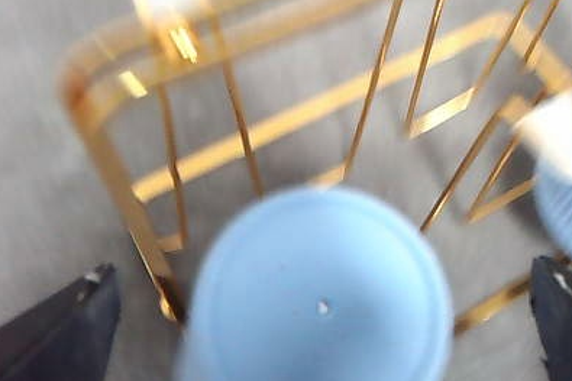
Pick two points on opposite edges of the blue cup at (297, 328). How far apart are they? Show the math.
Physical span ≈ 5.7 cm
Endpoints: (187, 328), (451, 328)
Apparent span = 451 - 187 = 264 px
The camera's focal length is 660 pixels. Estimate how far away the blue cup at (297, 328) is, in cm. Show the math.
Depth = focal length × physical span / apparent span = 660 × 5.7 / 264 = 14.2 cm
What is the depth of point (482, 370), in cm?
28.7
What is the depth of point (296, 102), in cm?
34.4
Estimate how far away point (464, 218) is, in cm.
32.0
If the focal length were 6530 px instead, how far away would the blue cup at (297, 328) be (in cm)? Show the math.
Depth = focal length × physical span / apparent span = 6530 × 5.7 / 264 = 141.0 cm
